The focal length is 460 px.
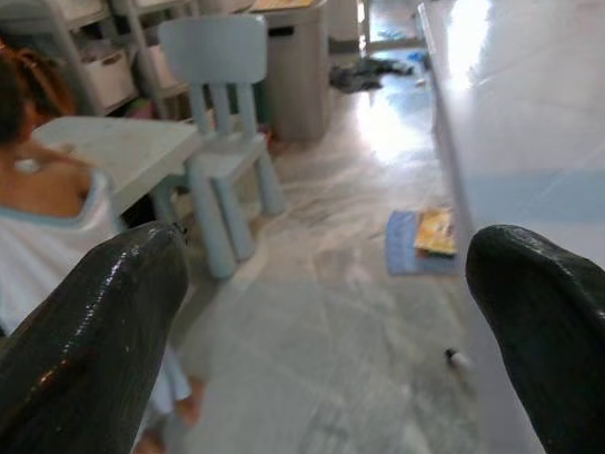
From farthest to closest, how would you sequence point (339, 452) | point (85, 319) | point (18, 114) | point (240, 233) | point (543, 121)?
point (240, 233)
point (339, 452)
point (18, 114)
point (543, 121)
point (85, 319)

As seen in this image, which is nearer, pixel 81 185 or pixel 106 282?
pixel 106 282

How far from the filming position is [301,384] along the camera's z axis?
3.280 feet

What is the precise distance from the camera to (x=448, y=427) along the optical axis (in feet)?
2.937

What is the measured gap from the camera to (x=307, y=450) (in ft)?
2.906

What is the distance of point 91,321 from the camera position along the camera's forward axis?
0.063 metres

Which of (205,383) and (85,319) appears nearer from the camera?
(85,319)

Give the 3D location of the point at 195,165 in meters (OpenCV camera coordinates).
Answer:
(-0.259, -0.149, 1.096)

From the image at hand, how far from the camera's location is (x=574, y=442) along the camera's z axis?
7.1cm

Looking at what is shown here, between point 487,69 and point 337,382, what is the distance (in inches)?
30.26

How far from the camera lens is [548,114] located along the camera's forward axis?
0.310 m

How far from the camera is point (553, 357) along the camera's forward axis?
0.075 m

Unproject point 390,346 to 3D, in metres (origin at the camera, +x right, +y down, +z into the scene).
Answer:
(0.203, 0.276, 1.055)

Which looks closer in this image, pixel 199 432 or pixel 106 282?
pixel 106 282

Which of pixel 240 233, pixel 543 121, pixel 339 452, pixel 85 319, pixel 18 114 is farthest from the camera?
pixel 240 233

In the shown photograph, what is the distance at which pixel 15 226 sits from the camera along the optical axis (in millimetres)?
564

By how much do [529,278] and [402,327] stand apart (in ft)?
3.478

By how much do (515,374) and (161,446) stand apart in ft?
3.202

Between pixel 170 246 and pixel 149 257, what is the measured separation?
11mm

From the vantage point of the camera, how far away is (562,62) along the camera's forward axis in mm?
395

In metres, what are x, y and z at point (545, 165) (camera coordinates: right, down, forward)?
(0.135, -0.034, 0.252)

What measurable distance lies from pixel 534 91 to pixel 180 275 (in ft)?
1.115

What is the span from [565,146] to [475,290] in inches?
8.38
